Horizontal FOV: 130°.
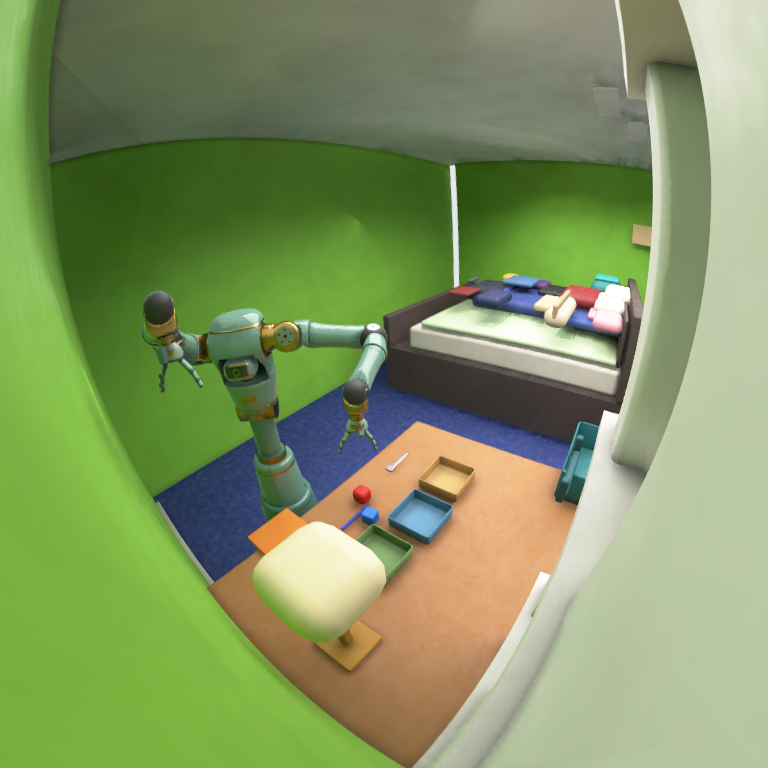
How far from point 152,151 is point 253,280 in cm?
137.0

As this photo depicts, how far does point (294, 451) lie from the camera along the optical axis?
273.8 cm

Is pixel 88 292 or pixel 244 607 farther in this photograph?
pixel 88 292

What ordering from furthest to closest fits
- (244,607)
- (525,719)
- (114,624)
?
(244,607), (525,719), (114,624)

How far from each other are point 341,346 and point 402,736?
3.637ft

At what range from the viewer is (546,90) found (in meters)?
1.313

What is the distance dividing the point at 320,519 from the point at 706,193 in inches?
51.30

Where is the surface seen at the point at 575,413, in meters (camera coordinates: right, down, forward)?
(1.499, 0.231, 2.349)

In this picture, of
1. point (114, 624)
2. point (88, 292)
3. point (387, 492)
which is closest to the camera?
point (114, 624)

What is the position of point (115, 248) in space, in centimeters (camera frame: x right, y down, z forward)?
(-177.8, -89.7, 161.2)

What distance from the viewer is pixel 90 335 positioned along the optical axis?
5.336ft

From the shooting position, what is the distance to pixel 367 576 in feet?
1.713

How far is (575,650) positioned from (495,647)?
85.5 cm

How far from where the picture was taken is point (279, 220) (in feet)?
8.504

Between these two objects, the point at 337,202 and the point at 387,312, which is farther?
the point at 387,312

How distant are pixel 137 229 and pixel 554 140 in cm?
366.7

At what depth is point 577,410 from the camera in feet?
7.641

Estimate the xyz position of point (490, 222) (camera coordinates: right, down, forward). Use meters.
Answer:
(1.531, -2.321, 4.314)

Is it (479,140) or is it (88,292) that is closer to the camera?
(88,292)

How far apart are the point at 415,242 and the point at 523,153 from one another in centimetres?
186.7

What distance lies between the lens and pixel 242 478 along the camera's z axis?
2446 millimetres

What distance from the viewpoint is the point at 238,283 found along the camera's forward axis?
2.473 m

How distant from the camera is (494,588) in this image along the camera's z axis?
0.854 metres
